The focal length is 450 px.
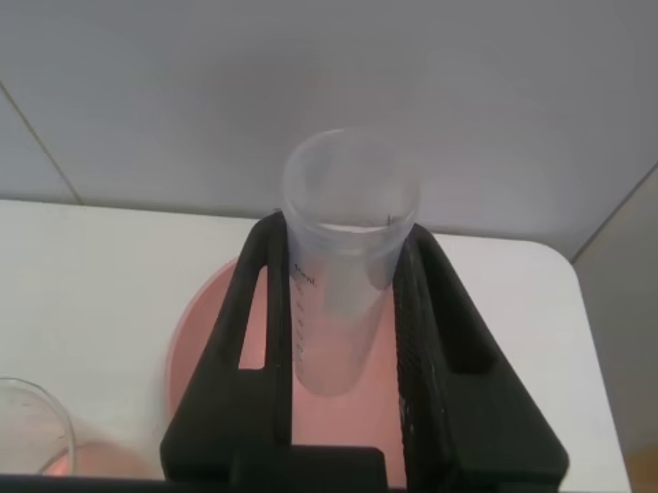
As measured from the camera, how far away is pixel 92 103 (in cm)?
27.0

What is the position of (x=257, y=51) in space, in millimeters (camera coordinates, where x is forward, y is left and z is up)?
(233, 38, 103)

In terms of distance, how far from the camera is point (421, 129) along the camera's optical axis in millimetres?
268

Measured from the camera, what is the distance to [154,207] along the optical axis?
0.355m

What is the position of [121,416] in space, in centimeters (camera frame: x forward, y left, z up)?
(26.1, 12.6, -10.4)

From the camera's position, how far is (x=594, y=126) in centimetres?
25.6

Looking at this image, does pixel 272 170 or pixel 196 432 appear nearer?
pixel 196 432

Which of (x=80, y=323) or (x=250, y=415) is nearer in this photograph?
(x=250, y=415)

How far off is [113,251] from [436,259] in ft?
0.968

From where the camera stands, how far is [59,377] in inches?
10.76

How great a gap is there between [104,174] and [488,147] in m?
0.271

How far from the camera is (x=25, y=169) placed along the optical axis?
1.077ft

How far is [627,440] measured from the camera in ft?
2.544

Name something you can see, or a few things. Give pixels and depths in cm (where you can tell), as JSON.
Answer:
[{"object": "clear test tube", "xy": [339, 286]}, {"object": "pink bowl", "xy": [188, 345], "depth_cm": 21.6}]

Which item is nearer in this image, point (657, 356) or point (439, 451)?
point (439, 451)

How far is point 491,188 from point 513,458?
262 mm

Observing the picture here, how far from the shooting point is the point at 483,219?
332 millimetres

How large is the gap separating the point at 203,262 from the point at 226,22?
0.168 m
